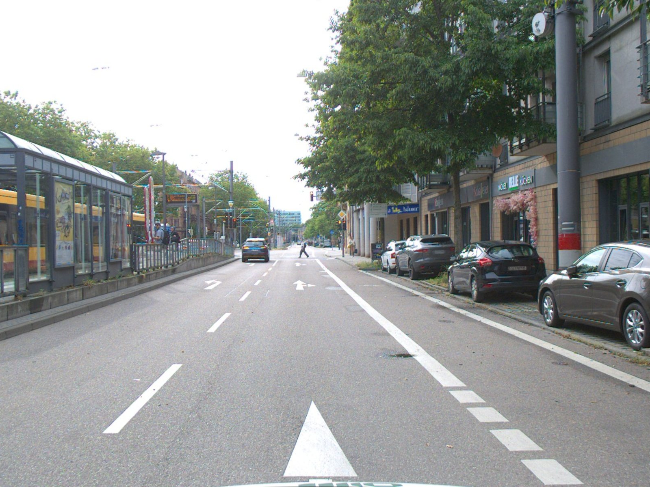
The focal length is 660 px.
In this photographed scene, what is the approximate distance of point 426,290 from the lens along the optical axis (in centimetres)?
2046

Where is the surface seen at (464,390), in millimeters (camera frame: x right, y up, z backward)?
(1387, -1397, -6571)

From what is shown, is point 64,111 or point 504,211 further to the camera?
point 64,111

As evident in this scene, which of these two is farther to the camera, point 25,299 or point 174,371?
point 25,299

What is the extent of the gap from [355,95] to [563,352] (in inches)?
535

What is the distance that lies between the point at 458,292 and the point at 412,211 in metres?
30.3

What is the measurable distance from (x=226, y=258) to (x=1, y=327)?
36.0m

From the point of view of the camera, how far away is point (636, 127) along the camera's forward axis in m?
17.9

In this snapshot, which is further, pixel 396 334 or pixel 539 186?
pixel 539 186

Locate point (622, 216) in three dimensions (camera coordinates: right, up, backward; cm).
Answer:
(886, 76, -1969)

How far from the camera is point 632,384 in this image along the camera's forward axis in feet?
22.8

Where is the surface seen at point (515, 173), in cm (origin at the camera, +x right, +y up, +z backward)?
(802, 279, -2765)

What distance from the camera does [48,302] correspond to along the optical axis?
13.0 meters

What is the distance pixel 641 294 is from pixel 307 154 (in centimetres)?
2837

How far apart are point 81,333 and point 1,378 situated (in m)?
3.35

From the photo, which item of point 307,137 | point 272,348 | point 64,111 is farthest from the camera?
point 64,111

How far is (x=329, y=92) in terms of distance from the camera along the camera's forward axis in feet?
68.1

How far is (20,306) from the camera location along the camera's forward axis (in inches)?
456

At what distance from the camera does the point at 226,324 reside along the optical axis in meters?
11.8

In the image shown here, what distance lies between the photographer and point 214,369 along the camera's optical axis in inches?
299

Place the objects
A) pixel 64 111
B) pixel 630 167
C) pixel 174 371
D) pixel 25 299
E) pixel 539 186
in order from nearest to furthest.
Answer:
pixel 174 371 < pixel 25 299 < pixel 630 167 < pixel 539 186 < pixel 64 111

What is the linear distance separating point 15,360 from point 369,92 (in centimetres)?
1470

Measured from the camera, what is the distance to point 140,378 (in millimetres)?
7006
